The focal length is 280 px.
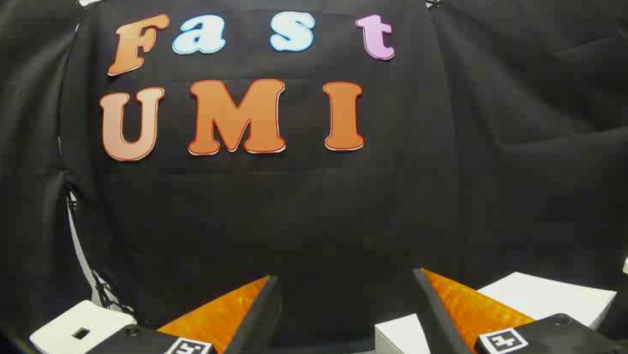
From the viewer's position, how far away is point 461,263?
46.55 inches

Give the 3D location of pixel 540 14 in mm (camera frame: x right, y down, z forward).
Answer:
(898, -756, 651)

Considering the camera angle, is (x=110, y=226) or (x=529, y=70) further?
(x=110, y=226)

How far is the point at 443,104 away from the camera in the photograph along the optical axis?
1.201 meters

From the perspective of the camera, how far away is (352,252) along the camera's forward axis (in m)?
1.124

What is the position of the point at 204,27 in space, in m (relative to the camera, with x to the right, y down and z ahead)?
(-0.504, -0.739, 1.000)

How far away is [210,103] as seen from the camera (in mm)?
999

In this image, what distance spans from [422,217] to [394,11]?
4.067 ft

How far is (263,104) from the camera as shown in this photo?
3.408 ft

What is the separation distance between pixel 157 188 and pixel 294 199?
0.562 metres

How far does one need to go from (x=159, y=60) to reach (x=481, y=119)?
1437mm

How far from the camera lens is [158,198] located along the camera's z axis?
39.50 inches

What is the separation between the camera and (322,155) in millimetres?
1085

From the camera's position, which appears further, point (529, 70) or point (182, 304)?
point (182, 304)

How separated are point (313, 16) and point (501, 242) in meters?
1.450

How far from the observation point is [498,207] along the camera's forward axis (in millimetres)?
989

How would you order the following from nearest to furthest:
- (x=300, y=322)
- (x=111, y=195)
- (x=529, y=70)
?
(x=529, y=70), (x=111, y=195), (x=300, y=322)

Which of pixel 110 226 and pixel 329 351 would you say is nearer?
pixel 110 226

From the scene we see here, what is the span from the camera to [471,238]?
44.23 inches

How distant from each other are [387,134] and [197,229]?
90.5 centimetres

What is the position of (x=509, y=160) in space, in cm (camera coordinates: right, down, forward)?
(78.7, -6.8, 93.4)

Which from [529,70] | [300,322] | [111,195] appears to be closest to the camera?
[529,70]

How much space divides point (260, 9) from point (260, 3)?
0.048 metres
